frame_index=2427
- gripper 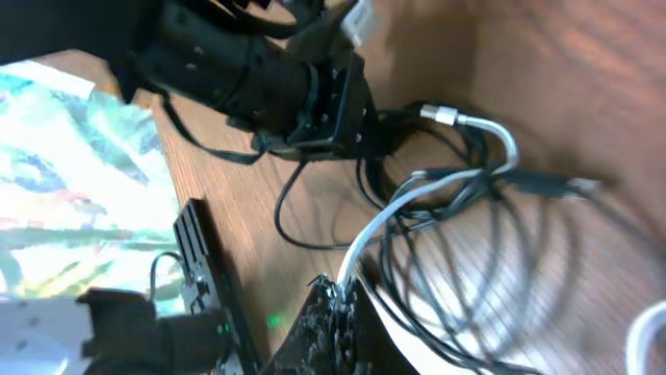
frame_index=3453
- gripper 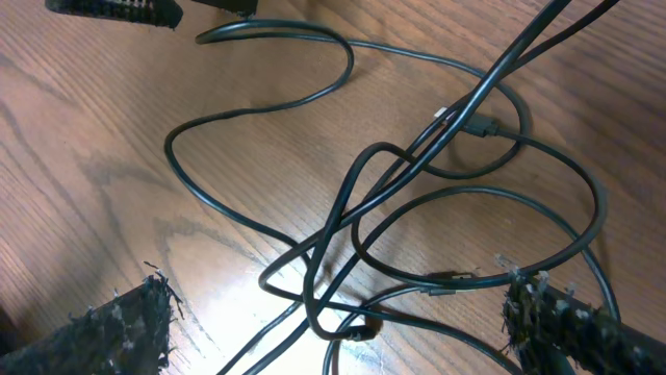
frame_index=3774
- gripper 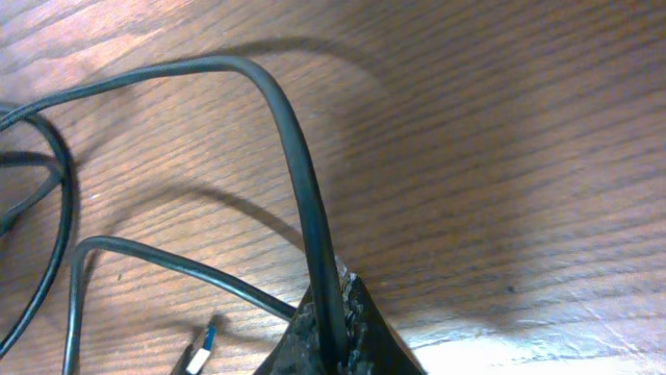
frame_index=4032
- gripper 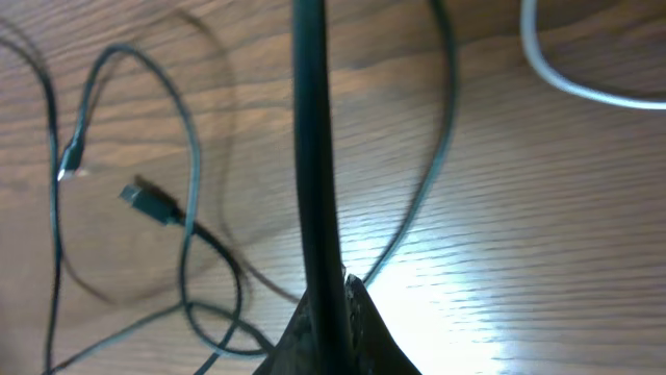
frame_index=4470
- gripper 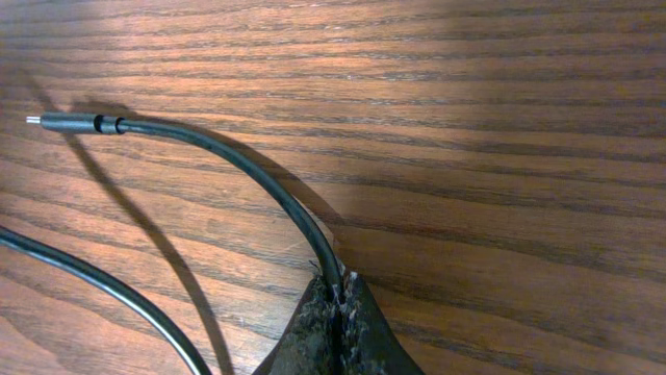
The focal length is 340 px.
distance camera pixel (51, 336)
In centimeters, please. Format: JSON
{"value_cm": 12.8}
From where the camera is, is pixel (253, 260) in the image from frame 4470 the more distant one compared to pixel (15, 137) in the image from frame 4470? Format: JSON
{"value": false}
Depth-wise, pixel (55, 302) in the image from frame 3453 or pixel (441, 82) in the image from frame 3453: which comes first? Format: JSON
{"value": "pixel (441, 82) in the image from frame 3453"}
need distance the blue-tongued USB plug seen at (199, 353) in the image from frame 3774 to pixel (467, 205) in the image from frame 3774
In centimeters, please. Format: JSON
{"value_cm": 11.6}
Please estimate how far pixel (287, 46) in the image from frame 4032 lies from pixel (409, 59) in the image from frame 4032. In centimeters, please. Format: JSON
{"value_cm": 7.0}
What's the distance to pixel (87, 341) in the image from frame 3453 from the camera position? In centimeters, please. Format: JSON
{"value_cm": 6.9}
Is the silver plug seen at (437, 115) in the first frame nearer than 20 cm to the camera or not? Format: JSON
{"value": false}
